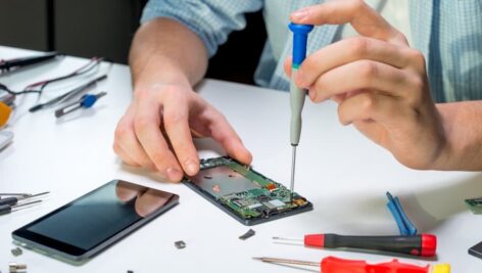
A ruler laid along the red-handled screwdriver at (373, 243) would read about 5.3 inches.
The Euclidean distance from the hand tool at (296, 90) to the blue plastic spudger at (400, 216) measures 5.7 inches.
